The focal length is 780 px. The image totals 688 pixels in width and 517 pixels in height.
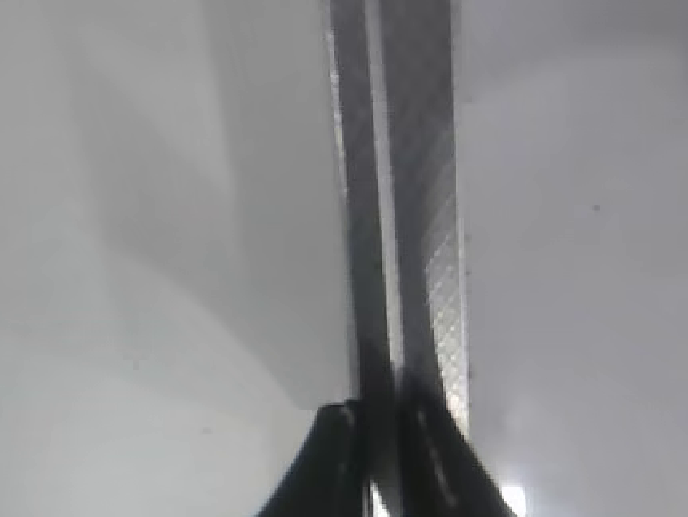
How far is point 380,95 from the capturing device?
4.19 inches

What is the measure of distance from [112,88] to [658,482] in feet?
0.337

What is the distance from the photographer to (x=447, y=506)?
87 millimetres

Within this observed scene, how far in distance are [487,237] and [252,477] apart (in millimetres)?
54

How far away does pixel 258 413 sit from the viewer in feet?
0.404

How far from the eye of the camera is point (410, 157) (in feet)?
0.357

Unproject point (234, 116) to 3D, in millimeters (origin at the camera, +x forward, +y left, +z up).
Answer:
(108, 15, 20)

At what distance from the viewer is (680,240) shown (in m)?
0.111

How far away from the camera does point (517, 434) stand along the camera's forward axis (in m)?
0.124

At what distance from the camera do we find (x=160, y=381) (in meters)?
0.123

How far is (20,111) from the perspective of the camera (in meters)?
0.108

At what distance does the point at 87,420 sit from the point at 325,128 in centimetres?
5.9

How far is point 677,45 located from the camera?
0.330 ft

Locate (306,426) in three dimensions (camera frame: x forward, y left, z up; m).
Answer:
(0.126, 0.006, -0.027)

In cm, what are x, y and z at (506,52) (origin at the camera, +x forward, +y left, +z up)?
(10.3, -2.1, 2.7)

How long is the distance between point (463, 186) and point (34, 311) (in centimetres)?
6.5

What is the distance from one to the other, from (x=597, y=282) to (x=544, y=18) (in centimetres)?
3.8

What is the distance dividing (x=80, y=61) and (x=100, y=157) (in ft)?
0.043
